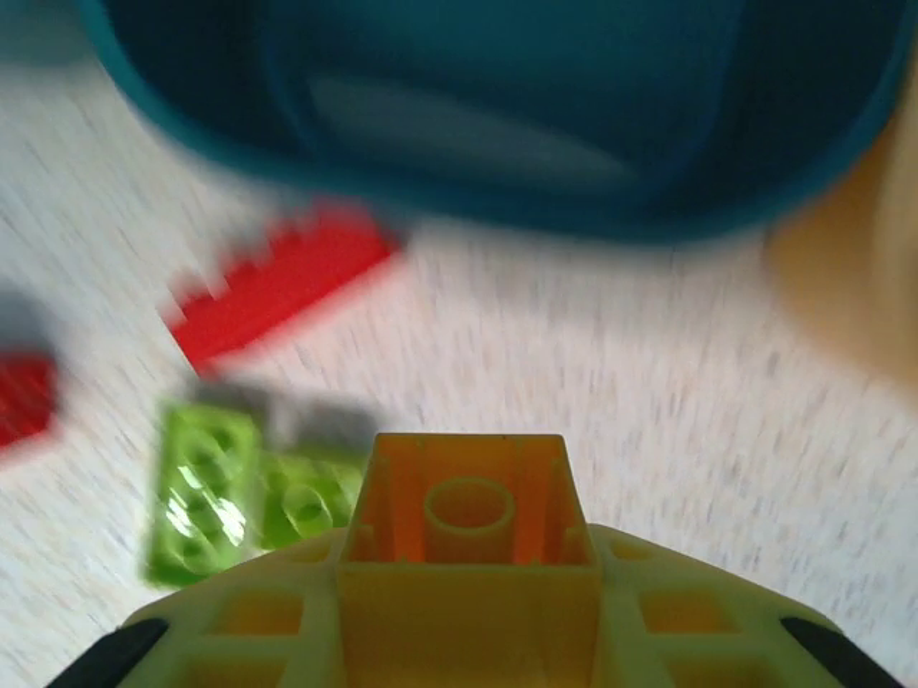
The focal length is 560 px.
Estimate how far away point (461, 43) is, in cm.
16.5
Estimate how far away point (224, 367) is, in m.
0.186
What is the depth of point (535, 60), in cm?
16.5
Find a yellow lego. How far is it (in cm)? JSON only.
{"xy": [466, 576], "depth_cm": 6.2}
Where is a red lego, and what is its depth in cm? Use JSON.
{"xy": [26, 373], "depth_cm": 17.5}
